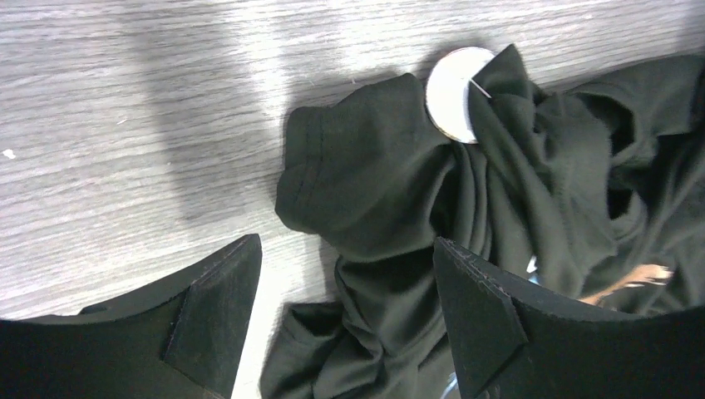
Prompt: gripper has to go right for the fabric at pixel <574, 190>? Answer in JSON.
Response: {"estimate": true}

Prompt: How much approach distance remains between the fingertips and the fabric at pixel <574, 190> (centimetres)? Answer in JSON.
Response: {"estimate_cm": 2.5}

